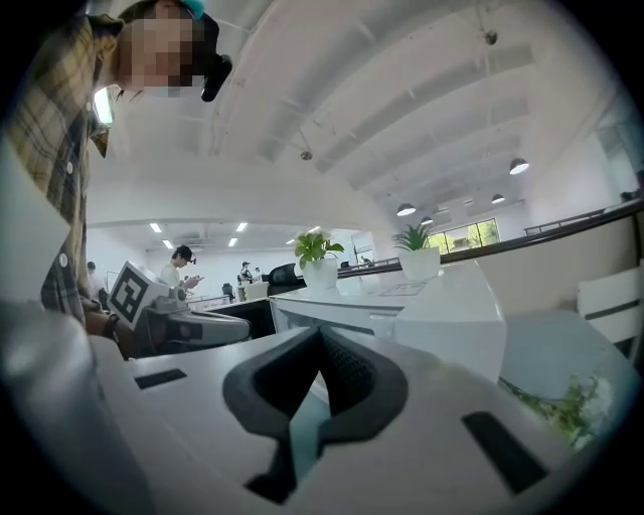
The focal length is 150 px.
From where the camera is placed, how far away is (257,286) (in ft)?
5.39

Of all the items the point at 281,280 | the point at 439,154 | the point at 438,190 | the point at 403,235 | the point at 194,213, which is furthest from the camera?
the point at 438,190

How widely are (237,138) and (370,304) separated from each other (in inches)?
129.77

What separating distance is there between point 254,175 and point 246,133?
2.760 feet

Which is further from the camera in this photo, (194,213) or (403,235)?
(194,213)

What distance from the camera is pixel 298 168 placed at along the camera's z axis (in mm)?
3403

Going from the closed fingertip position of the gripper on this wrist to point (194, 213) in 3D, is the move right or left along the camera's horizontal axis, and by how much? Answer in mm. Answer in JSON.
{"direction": "left", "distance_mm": 2103}

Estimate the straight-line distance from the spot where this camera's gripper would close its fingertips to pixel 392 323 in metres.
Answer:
0.09

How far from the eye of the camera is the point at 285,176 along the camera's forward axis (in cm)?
319.5

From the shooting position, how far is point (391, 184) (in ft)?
13.41

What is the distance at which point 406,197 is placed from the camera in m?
4.44

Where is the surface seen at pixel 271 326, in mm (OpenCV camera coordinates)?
(-133, 188, 363)

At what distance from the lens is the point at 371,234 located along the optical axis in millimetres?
4959

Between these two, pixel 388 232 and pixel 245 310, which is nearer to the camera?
pixel 245 310

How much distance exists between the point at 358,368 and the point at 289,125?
319.9cm

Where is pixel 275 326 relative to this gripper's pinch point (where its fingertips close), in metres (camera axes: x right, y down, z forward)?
(-0.117, 0.136, 0.260)

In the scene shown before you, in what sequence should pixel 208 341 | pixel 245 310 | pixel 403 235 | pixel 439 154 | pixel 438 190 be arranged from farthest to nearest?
1. pixel 438 190
2. pixel 439 154
3. pixel 245 310
4. pixel 403 235
5. pixel 208 341

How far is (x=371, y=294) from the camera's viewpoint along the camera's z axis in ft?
0.69

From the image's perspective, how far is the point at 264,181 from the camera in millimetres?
2881

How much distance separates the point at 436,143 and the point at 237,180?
4414 mm

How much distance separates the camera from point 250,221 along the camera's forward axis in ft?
9.07

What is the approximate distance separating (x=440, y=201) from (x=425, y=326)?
5785 millimetres

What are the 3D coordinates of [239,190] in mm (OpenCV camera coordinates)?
(-1572, -1215, 2567)

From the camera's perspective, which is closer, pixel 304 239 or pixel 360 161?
pixel 304 239

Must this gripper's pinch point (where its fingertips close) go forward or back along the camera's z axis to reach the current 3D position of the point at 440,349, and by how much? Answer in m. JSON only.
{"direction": "back", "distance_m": 0.022}

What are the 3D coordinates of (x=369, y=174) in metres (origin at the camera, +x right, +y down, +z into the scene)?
(1.315, -2.221, 3.844)

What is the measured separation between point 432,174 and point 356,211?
2.56 m
